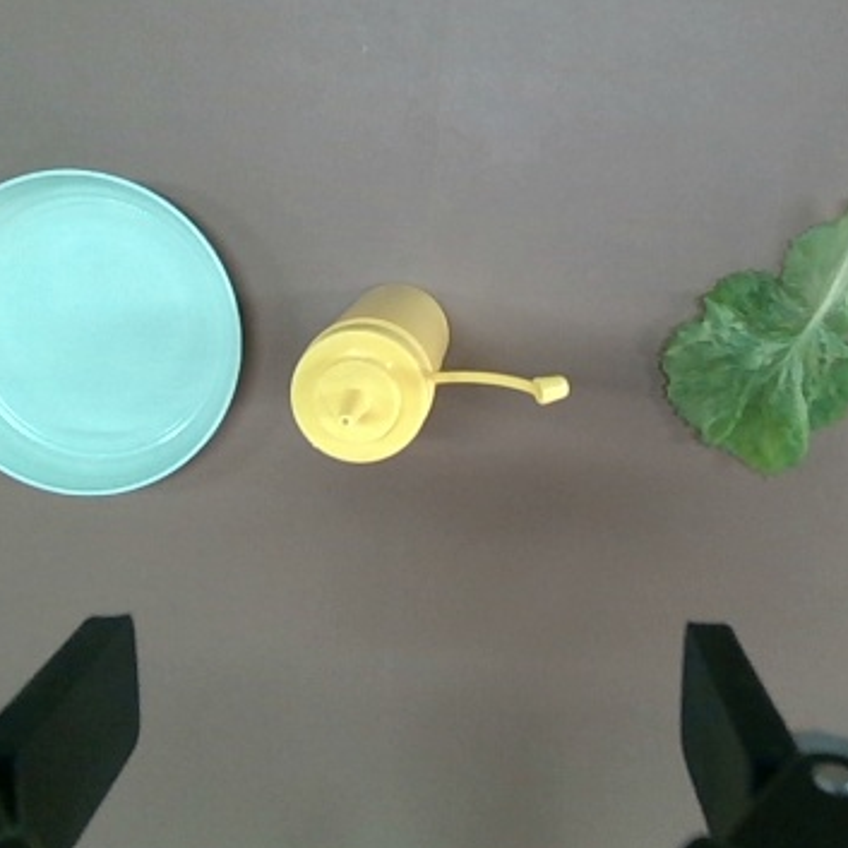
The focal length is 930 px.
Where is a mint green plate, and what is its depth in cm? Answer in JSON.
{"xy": [78, 315], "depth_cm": 57.0}
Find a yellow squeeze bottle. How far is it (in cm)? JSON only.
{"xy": [361, 392], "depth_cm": 40.2}
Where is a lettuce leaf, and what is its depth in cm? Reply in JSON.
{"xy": [767, 368], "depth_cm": 55.6}
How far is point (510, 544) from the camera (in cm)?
59.3
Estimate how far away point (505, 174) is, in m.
0.560
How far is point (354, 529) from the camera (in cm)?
59.4
